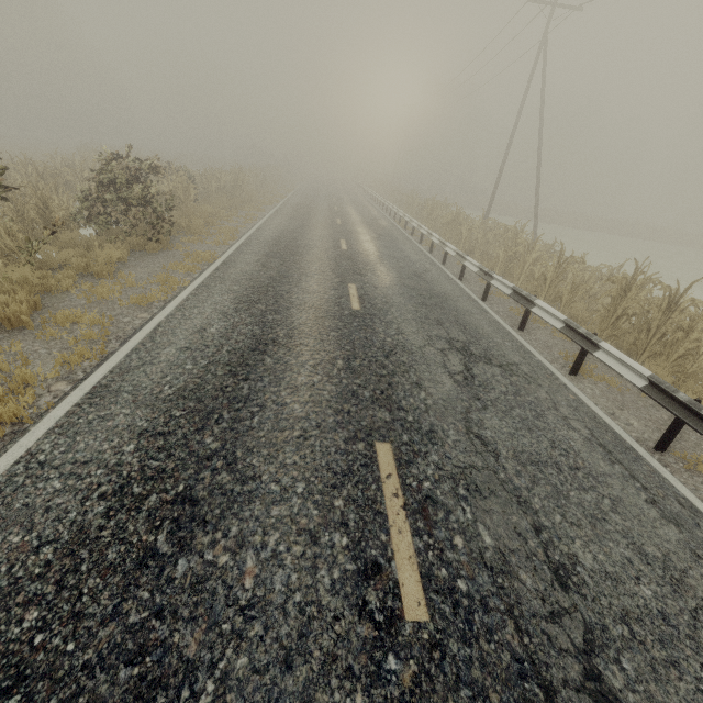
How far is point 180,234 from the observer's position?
1252 cm

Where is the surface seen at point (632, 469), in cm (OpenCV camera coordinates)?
(346, 145, 433)

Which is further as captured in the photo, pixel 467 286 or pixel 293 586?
pixel 467 286

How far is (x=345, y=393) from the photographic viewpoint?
4758 mm

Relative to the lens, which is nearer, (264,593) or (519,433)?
(264,593)

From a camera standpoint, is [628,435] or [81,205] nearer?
[628,435]

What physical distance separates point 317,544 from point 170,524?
121 centimetres

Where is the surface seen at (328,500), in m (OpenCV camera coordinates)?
(-0.21, 1.37, 3.23)

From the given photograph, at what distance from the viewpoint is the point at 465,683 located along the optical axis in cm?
218

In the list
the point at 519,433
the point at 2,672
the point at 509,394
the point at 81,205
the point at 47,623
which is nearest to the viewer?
the point at 2,672

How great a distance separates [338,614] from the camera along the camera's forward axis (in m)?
2.43

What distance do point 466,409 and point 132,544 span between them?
13.0ft

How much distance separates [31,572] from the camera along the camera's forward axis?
2459mm

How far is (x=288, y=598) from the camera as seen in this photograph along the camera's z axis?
2.48 m

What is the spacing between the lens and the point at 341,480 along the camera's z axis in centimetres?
345

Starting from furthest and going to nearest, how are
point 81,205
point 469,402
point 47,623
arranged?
point 81,205 > point 469,402 > point 47,623

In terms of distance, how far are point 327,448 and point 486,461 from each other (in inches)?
70.7

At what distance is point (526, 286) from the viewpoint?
11062 mm

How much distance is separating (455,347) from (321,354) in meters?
2.63

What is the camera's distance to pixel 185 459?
11.4 ft
